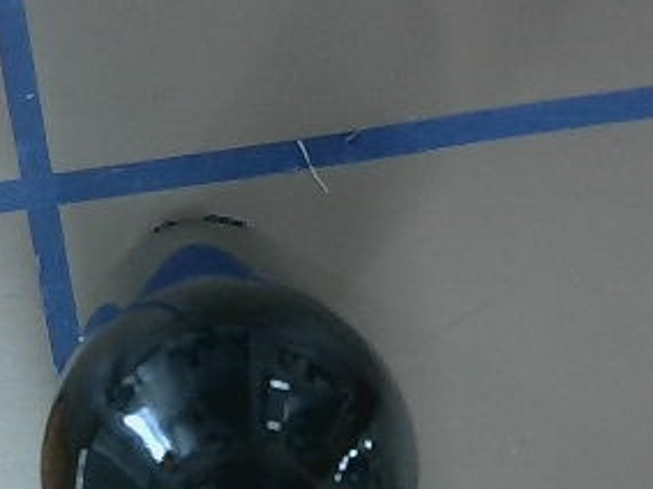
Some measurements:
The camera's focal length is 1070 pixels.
The distance between the lens and the spot at pixel <453, 153> is 35.2cm.
The distance between the lens and the spot at pixel <338, 275> is 35.3cm.
The distance between the lens and the spot at pixel <580, 305> is 36.7cm.
